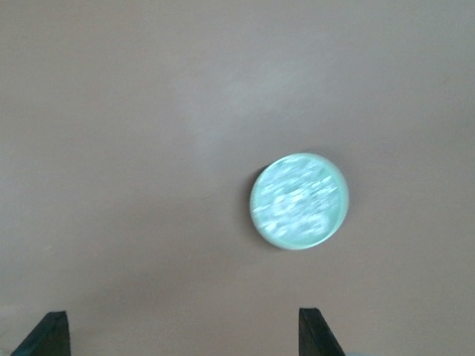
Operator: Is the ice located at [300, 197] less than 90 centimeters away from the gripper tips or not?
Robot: Yes
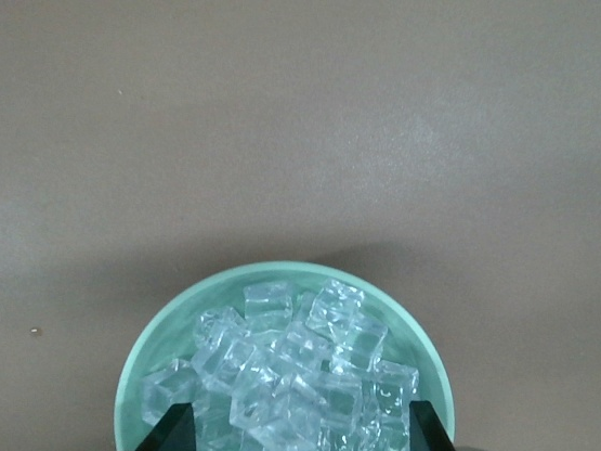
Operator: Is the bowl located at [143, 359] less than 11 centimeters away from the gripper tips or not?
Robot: Yes
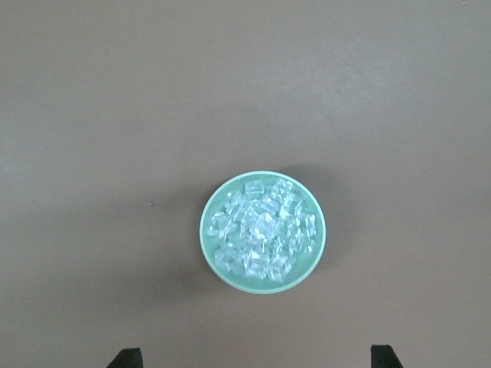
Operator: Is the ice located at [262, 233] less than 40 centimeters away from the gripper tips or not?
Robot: Yes
